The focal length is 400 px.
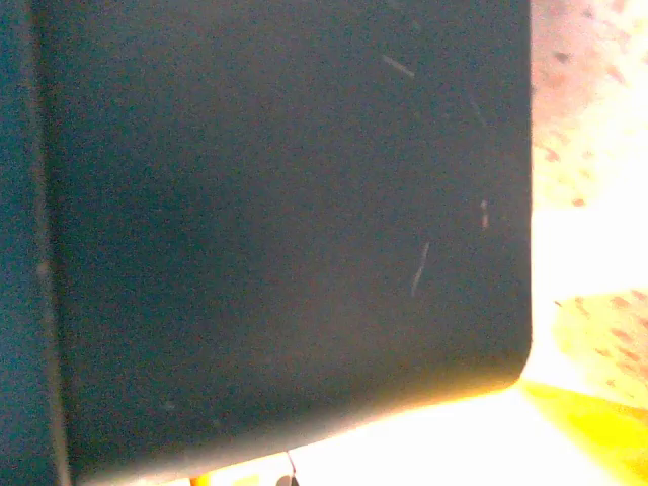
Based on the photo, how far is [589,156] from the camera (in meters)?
0.073

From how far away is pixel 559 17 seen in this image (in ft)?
0.229

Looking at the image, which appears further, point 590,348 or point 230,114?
point 590,348

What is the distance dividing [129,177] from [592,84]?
0.076 metres

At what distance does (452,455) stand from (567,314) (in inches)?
3.55

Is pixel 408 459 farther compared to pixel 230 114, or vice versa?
pixel 408 459

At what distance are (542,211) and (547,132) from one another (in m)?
0.017

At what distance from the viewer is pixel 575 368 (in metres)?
0.090

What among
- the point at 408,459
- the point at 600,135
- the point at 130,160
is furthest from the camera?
the point at 408,459

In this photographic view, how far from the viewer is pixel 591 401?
75 millimetres

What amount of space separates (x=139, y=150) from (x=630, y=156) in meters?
0.077

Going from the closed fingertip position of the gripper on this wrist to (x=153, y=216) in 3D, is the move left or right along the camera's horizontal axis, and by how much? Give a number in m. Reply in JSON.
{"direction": "left", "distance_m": 0.022}

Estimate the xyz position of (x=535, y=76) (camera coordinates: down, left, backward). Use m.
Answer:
(-0.033, -0.041, -0.077)

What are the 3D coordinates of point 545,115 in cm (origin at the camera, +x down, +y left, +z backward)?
(-2.6, -4.3, -7.8)

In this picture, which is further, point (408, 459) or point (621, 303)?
point (408, 459)

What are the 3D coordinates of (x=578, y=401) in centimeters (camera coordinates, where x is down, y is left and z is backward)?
(3.0, -4.8, -7.5)

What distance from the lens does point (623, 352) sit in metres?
0.079

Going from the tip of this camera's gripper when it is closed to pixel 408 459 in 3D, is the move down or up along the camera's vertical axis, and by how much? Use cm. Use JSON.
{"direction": "down", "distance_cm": 6.6}

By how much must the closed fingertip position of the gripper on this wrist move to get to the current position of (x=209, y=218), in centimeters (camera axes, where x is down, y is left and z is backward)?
(-3.8, 1.6, 4.3)

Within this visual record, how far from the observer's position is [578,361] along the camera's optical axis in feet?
0.290

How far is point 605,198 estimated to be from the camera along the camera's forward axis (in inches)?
2.85

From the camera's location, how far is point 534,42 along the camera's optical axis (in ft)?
0.245

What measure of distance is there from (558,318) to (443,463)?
9.8cm

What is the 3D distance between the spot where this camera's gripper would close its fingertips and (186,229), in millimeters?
60

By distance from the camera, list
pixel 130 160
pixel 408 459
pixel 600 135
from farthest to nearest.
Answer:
pixel 408 459, pixel 600 135, pixel 130 160

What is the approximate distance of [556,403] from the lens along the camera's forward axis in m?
0.075
